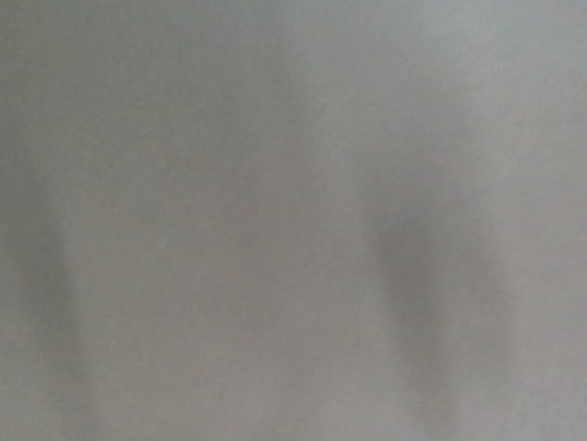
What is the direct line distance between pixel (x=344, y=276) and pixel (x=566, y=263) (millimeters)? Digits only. 57
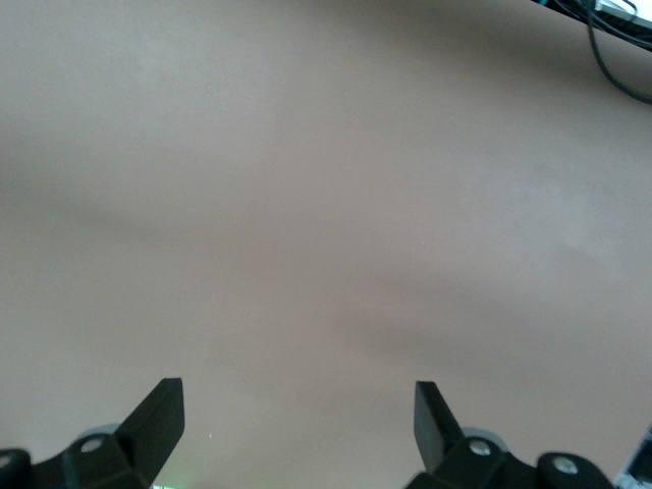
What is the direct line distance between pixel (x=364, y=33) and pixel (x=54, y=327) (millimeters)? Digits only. 650
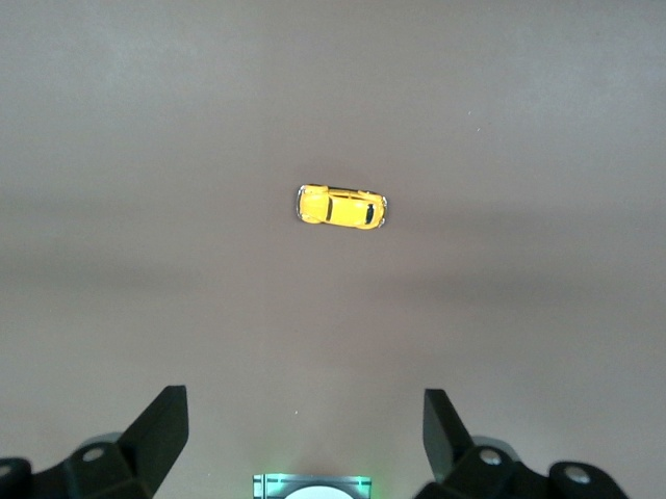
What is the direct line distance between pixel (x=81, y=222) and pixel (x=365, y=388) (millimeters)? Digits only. 460
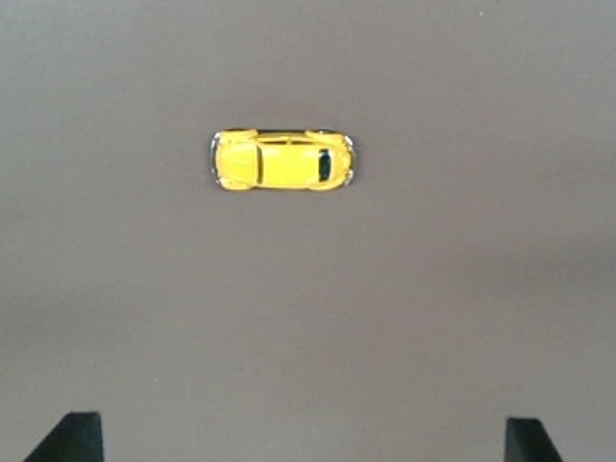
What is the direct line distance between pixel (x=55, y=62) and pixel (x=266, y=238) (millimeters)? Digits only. 217
